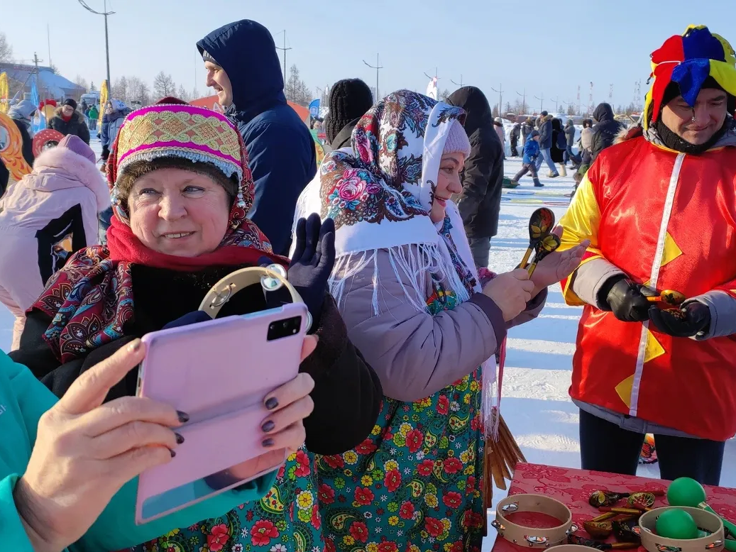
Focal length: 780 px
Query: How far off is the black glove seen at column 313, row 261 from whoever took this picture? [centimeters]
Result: Estimated at 113.7 cm.
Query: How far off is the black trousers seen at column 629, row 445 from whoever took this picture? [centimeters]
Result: Estimated at 192.5 cm.
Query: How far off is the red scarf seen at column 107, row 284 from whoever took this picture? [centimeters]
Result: Estimated at 118.5 cm.
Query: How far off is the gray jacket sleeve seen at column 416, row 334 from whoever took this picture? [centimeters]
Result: Estimated at 134.9 cm.
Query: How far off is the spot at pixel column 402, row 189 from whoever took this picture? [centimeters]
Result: Estimated at 152.3 cm.
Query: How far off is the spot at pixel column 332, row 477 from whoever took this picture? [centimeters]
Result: Estimated at 146.1 cm.
